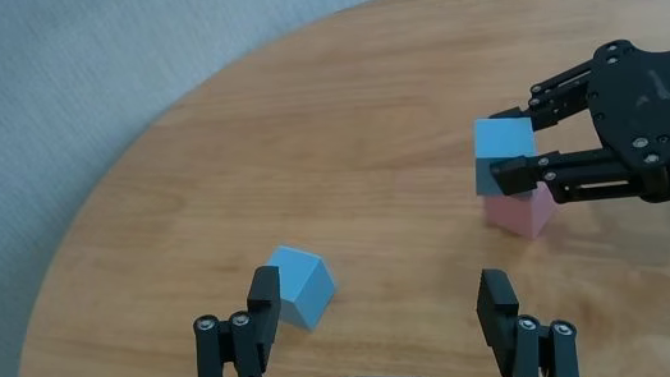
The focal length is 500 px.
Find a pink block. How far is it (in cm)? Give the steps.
Pixel: (526, 214)
Opposite edges: (488, 222), (555, 206)
Size in the image = √((555 - 488)² + (222 - 206)²) = 69 px
Real size ≈ 3.9 cm
Depth = focal length · real size / size in the image = 500 · 3.9 / 69 = 28.3 cm
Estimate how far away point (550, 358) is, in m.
0.133
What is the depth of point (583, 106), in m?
0.266
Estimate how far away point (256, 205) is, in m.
0.372
